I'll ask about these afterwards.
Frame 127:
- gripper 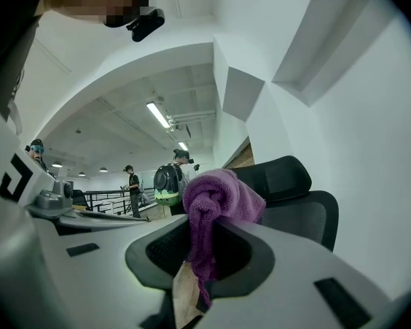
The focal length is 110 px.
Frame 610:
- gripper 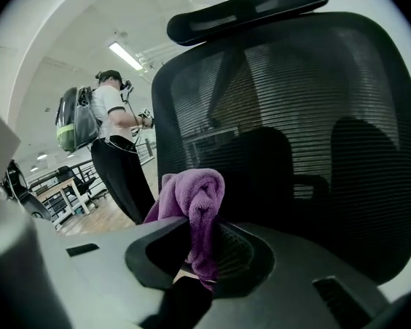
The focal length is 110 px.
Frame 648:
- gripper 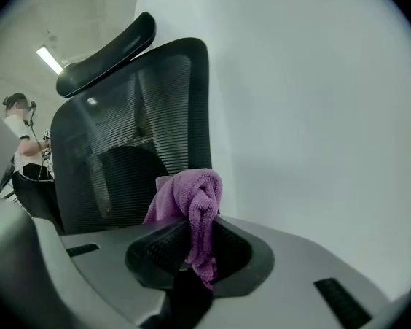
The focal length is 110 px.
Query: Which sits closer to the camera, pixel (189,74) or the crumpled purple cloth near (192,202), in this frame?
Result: The crumpled purple cloth near (192,202) is nearer the lens.
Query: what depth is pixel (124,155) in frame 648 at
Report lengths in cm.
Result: It's 18.4 centimeters away.
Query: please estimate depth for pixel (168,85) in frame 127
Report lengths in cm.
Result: The depth is 208.2 centimeters.
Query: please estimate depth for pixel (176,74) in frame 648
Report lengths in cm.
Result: Roughly 19.2 centimeters.
